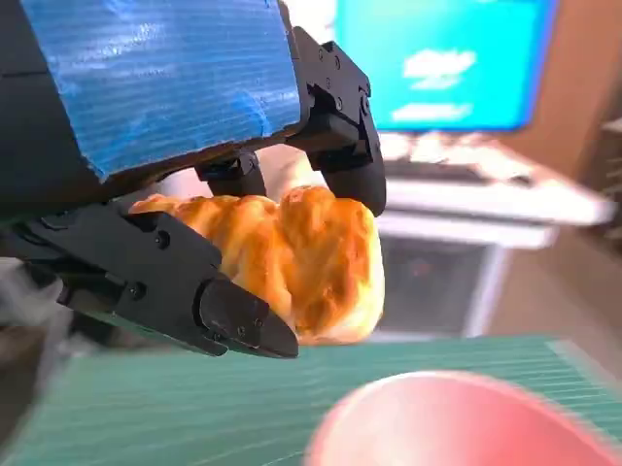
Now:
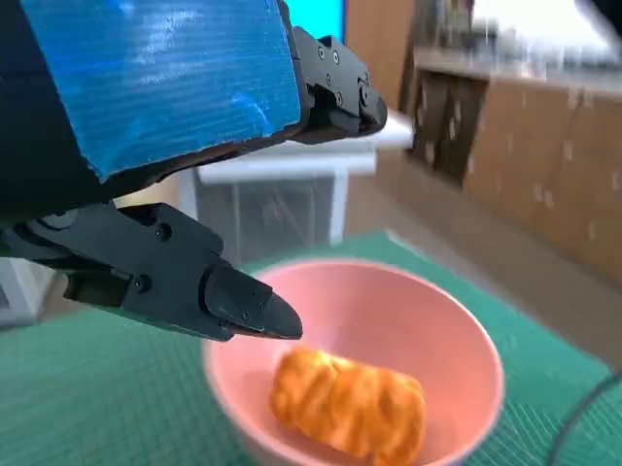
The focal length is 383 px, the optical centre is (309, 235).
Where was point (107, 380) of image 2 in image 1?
[173, 443]
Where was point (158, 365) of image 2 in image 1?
[225, 440]
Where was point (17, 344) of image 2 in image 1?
[113, 376]
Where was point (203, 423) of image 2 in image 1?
out of view
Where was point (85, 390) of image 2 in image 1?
[150, 449]
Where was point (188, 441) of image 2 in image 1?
out of view
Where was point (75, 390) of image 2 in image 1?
[142, 446]
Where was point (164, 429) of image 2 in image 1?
out of view
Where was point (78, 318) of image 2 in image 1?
[169, 362]
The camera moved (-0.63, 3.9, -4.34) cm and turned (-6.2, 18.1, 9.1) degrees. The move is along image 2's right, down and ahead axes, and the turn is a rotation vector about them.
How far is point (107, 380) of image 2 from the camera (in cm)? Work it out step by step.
Match in image 1: (173, 443)
Lens distortion: small
Corrected for the turn = (173, 443) rotated by (6.2, -18.1, -9.1) degrees = (67, 451)
Disparity in y = 451 - 380 = 71 px
Pixels from centre = 451 - 235 = 216 px
Depth = (focal length · move down - pixels from centre · move ahead) / disparity = (383 · 3.9 - 216 · (-4.34)) / 71 = (1493.7 - (-937.44)) / 71 = 2431.14 / 71 = 34.2 cm
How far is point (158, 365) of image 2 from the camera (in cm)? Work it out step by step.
Match in image 1: (225, 440)
Lens distortion: small
Corrected for the turn = (225, 440) rotated by (6.2, -18.1, -9.1) degrees = (128, 430)
Disparity in y = 430 - 365 = 65 px
Pixels from centre = 430 - 235 = 195 px
Depth = (focal length · move down - pixels from centre · move ahead) / disparity = (383 · 3.9 - 195 · (-4.34)) / 65 = (1493.7 - (-846.3)) / 65 = 2340 / 65 = 36.0 cm
